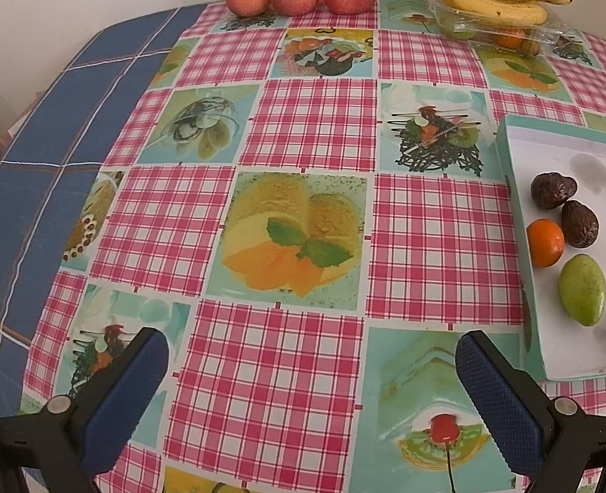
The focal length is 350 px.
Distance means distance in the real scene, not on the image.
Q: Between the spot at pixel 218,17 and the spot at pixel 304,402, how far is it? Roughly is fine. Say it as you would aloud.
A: Fifty-four centimetres.
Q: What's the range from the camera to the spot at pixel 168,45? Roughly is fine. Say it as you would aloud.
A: Forty-three centimetres.
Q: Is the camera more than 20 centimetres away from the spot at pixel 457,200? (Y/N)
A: Y.
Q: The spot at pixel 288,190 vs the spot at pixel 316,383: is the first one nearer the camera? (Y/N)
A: N.
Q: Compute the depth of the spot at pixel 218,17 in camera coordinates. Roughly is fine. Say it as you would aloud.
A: Forty-six centimetres.
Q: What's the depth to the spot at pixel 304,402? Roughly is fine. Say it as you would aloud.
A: Twenty-one centimetres.
